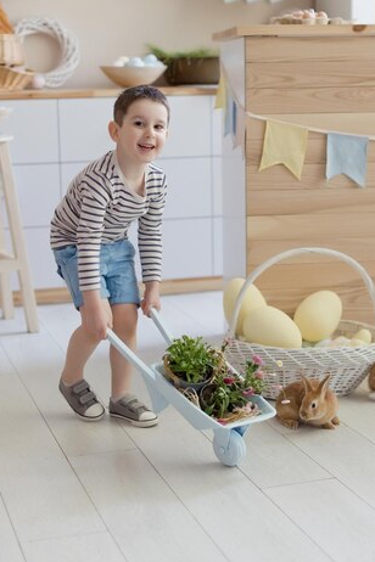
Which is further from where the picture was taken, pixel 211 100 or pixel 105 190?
pixel 211 100

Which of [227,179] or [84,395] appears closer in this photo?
[84,395]

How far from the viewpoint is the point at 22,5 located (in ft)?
14.0

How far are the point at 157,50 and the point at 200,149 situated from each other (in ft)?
1.70

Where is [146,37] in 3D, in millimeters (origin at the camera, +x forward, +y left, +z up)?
(4426, 174, 1042)

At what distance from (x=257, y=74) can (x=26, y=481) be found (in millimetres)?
1244

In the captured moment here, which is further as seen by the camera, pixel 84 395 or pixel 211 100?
pixel 211 100

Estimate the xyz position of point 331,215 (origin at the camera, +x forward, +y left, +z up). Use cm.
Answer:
(285, -40, 18)

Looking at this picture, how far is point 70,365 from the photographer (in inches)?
99.8

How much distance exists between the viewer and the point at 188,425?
96.4 inches

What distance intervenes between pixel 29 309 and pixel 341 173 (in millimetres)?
1210

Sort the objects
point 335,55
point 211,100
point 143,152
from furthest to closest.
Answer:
1. point 211,100
2. point 335,55
3. point 143,152

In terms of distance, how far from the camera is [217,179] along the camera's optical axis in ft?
13.3

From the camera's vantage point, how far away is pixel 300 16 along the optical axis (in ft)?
9.26

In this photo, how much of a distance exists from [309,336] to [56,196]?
1.49 m

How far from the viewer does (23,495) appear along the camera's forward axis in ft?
6.68

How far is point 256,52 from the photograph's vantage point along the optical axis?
8.95ft

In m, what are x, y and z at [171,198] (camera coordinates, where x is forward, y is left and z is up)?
(4.00, 0.06, 0.32)

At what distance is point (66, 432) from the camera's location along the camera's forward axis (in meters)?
2.42

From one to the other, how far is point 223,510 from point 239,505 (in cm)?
4

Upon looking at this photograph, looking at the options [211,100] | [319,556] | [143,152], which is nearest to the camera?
[319,556]

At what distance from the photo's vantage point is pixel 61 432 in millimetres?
2421

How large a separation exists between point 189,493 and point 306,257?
1003mm
